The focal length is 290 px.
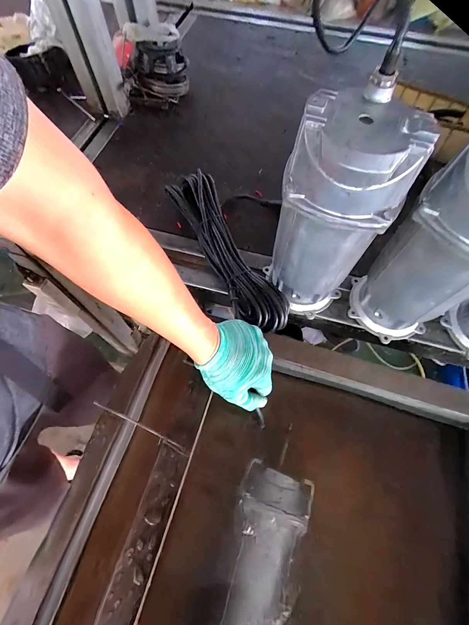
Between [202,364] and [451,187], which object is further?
[202,364]

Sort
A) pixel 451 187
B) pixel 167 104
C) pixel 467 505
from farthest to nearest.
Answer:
pixel 167 104
pixel 467 505
pixel 451 187

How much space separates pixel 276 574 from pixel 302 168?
544 mm

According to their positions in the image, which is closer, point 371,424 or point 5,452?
point 5,452

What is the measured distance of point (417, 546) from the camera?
479 millimetres

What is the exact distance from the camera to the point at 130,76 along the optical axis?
74.0cm

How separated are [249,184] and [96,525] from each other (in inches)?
32.51

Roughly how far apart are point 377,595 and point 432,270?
52.0 cm

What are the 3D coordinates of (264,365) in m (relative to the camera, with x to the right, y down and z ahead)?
(0.041, 0.072, 0.396)

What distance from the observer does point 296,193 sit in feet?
1.012

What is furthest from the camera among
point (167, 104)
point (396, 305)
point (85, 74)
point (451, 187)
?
point (167, 104)

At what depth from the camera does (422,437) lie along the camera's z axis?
52.0cm

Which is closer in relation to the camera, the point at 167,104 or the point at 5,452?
the point at 5,452

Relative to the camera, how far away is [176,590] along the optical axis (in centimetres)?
44.0

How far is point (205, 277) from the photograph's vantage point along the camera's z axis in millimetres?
542

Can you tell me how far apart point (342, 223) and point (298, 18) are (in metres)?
1.081

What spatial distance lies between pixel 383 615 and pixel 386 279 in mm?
519

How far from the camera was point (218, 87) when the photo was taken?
879 mm

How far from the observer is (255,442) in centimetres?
57.1

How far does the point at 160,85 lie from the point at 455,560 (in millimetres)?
1151

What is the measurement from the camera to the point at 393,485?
0.525 m

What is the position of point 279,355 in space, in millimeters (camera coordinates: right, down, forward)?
(75, 72, 480)

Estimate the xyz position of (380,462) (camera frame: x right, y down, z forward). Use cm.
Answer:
(27.3, 28.1, 54.0)
